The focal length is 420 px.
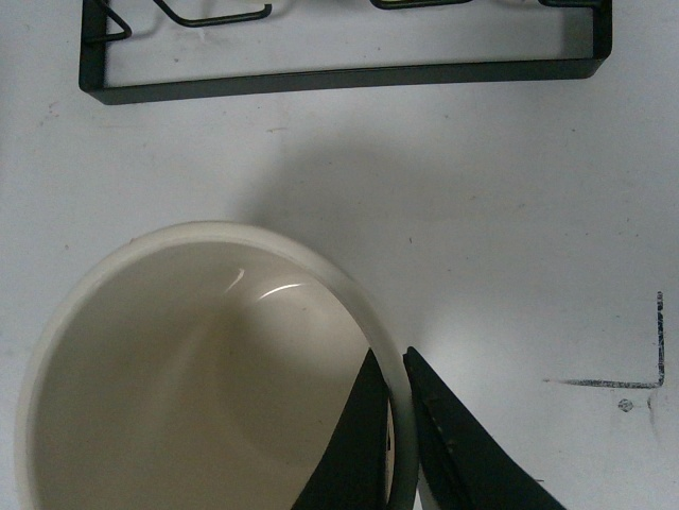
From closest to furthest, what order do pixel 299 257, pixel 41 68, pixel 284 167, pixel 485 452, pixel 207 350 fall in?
1. pixel 485 452
2. pixel 299 257
3. pixel 207 350
4. pixel 284 167
5. pixel 41 68

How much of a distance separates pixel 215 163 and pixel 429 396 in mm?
150

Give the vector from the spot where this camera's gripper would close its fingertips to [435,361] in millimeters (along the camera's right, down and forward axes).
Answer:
(30, 18, 67)

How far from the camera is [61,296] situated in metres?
0.198

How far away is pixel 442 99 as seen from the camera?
0.176 m

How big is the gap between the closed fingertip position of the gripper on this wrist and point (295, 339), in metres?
0.063

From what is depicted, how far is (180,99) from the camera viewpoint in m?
0.195

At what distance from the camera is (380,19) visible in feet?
0.580

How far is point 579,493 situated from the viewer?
15.5cm

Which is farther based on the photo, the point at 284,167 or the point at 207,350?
the point at 284,167

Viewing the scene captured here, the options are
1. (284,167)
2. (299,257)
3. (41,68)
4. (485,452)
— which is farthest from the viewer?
(41,68)

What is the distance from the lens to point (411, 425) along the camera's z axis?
82 millimetres

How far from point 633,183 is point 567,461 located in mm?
109

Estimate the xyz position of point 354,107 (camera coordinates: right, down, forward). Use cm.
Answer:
(0.6, -6.6, 18.2)

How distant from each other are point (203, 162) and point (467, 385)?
0.148m

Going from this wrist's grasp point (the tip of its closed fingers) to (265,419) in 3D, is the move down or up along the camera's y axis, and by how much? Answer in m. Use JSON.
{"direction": "down", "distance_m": 0.036}

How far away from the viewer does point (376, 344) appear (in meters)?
0.084

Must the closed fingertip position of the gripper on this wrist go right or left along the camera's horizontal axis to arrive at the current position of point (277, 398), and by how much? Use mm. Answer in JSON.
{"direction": "left", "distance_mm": 31}

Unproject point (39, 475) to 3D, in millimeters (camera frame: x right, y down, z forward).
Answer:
(-66, 47, 92)

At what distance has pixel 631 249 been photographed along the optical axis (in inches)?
6.30

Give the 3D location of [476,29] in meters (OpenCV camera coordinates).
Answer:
(0.056, -0.094, 0.171)

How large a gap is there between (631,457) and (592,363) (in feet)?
0.117

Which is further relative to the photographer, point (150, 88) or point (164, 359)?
point (150, 88)

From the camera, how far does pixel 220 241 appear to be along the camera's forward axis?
9.0cm

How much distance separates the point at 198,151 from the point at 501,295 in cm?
14.5

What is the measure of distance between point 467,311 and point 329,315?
0.055m
